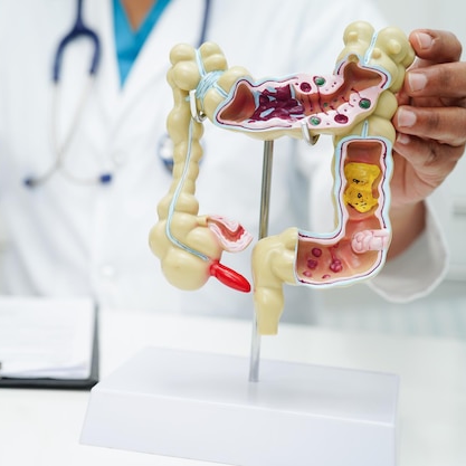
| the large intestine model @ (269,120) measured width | 18 cm |
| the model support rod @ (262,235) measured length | 17 cm |
